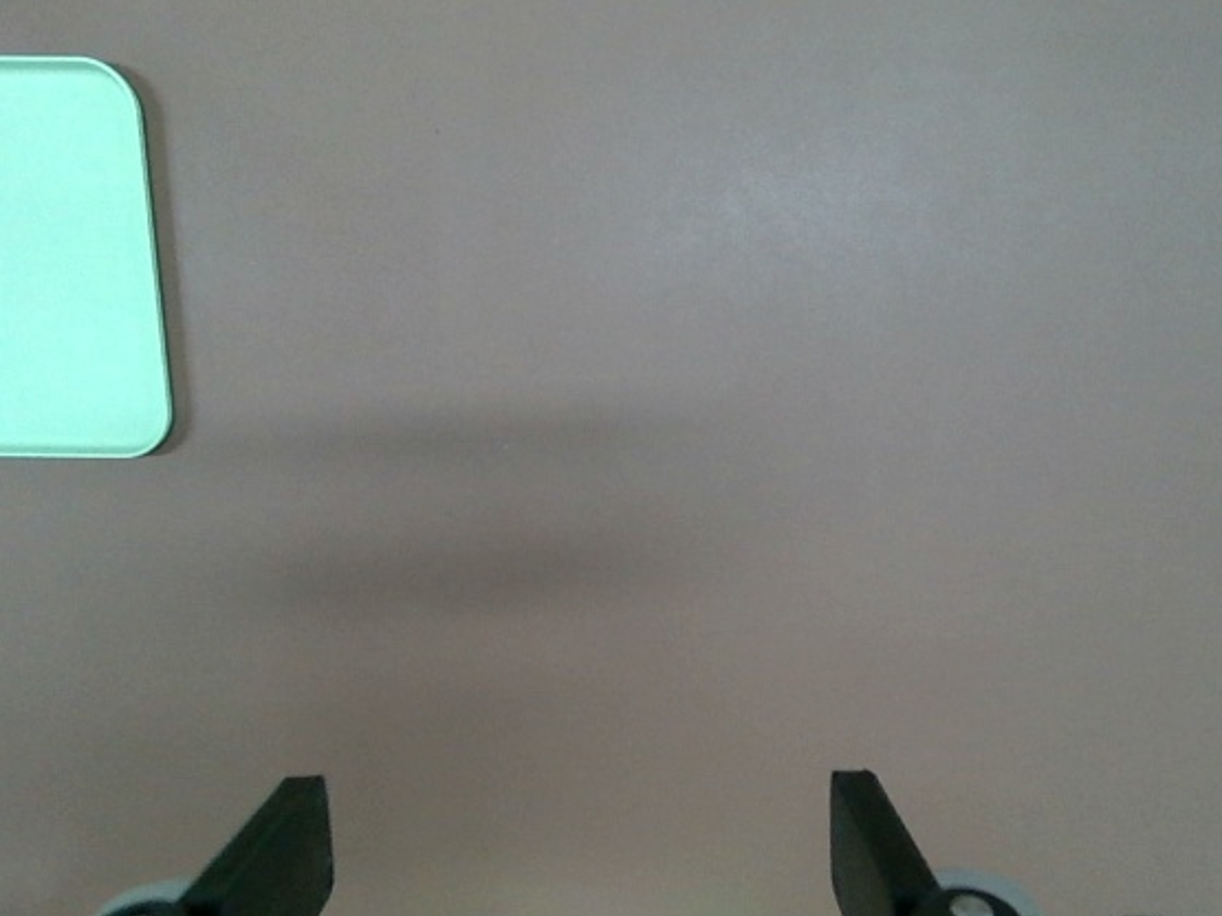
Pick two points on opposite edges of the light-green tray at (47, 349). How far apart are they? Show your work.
Actual size ≈ 26.8 cm
Opposite edges: (49, 58), (49, 454)
Apparent size = 454 − 58 = 396 px
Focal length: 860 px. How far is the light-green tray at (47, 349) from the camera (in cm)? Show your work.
Distance from the camera = focal length × actual size / apparent size = 860 × 26.8 / 396 = 58.2 cm
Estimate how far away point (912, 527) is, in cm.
60.6
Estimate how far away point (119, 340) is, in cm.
59.2
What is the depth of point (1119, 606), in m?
0.614
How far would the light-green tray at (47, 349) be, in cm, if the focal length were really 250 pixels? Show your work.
Distance from the camera = focal length × actual size / apparent size = 250 × 26.8 / 396 = 16.9 cm
